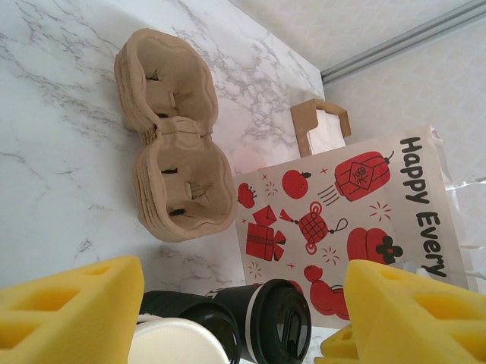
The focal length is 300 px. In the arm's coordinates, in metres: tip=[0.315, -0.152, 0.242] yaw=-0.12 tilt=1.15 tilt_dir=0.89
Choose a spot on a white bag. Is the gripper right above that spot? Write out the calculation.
White bag: pixel (342, 205)
Spot straight below the gripper: (25, 282)
Gap right in the image ≈ 0.244 m
Gap up in the image ≈ 0.090 m
Image right, in the arm's axes = (cos(yaw), sin(yaw)) = (cos(-0.12), sin(-0.12)) = (0.993, -0.120)
Image up, in the arm's axes = (-sin(yaw), cos(yaw)) = (0.120, 0.993)
Move = gap right × image right + gap up × image up = 0.244 × (0.993, -0.120) + 0.090 × (0.120, 0.993) = (0.253, 0.060) m
Goal = tip + move = (0.315, -0.152) + (0.253, 0.060) = (0.568, -0.092) m
Distance to move = √(0.253² + 0.060²) = 0.260 m
Lined up (within 0.02 m)? 0.260 ≥ 0.02, so no
